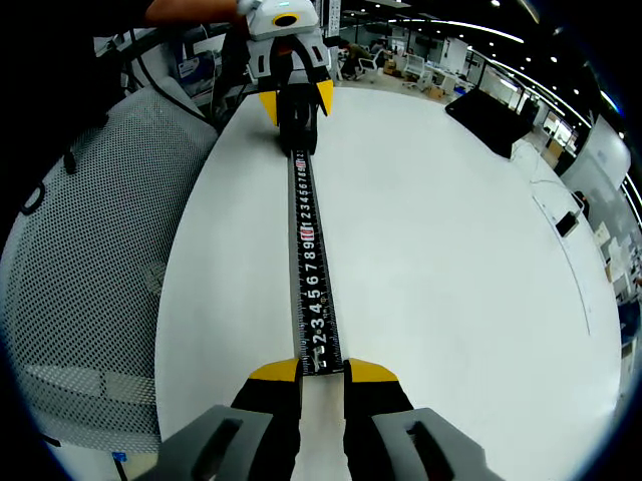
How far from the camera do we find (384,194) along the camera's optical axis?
208mm

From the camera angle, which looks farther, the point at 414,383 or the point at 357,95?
the point at 357,95

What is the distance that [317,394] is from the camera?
0.114 m

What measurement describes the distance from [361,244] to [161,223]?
0.220 metres

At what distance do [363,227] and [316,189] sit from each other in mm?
61

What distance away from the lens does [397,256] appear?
171mm

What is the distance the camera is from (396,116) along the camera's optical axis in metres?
0.332

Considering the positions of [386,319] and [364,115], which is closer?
[386,319]

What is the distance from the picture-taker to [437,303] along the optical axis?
0.150m

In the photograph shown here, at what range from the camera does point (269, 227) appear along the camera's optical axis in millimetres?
182

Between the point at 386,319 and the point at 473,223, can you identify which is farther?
the point at 473,223

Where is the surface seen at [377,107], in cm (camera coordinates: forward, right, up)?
(35.1, 11.1, 30.1)

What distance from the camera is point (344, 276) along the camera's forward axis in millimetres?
160

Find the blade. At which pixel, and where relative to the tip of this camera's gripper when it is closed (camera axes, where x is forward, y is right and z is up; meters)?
(309, 272), offset (0.027, -0.014, 0.049)

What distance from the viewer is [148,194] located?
176 millimetres

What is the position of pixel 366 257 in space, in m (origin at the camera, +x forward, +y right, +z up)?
(0.169, 0.035, -0.002)

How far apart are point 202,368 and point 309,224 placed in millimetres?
143

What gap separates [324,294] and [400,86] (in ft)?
13.277
